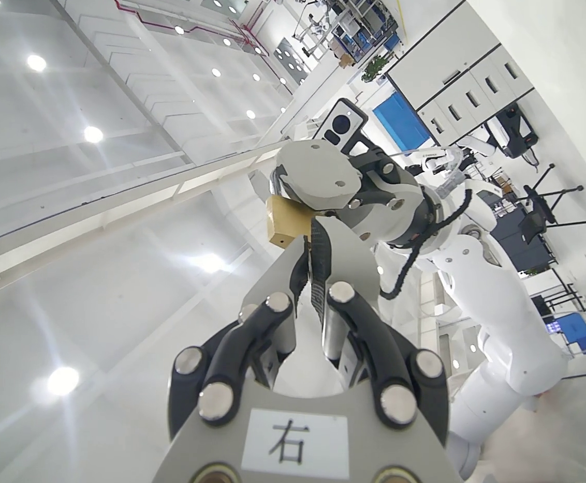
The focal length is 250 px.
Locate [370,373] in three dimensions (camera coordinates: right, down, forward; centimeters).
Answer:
(2.1, 3.6, 6.7)

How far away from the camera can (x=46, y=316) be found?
2.101 metres

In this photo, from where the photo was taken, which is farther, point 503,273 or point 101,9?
point 101,9

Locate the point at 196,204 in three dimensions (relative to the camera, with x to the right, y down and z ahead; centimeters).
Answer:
(-139.1, -56.3, 359.7)

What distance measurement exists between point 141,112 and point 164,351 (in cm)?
318.4

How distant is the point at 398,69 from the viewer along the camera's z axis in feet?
5.506

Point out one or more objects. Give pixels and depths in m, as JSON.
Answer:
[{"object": "lock", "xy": [284, 223], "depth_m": 0.140}]

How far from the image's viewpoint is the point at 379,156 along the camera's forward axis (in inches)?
7.35

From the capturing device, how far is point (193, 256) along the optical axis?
3264 mm

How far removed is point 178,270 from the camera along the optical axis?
308.1 cm

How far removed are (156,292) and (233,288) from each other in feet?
3.204

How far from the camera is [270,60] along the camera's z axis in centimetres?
567.9

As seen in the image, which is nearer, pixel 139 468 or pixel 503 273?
pixel 503 273

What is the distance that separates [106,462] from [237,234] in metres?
2.841

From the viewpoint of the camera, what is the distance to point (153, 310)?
2725 mm

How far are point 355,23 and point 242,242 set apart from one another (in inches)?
172.22

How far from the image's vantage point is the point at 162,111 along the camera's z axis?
345.4cm

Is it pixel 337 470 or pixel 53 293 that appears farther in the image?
pixel 53 293
